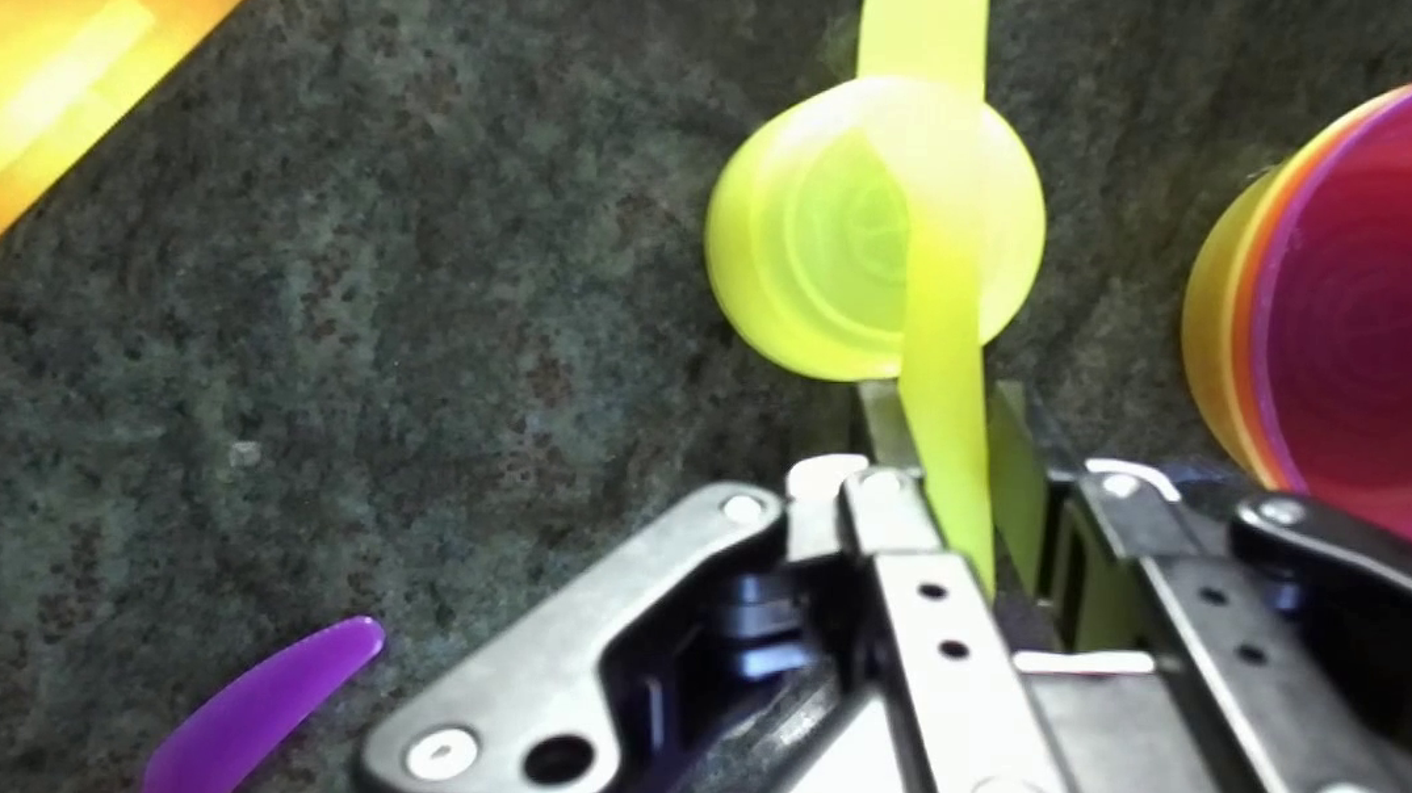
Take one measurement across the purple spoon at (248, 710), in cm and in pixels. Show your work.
Real span ≈ 2.1 cm
Edge pixels: (226, 687), (280, 742)
Apparent span = √((280 - 226)² + (742 - 687)²) = 77 px
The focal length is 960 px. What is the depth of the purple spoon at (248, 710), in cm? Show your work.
Distance = focal length · real span / apparent span = 960 · 2.1 / 77 = 26.2 cm
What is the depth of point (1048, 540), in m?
0.138
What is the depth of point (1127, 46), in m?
0.264
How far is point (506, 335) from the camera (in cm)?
26.0
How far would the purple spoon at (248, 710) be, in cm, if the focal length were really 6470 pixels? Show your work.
Distance = focal length · real span / apparent span = 6470 · 2.1 / 77 = 176.5 cm
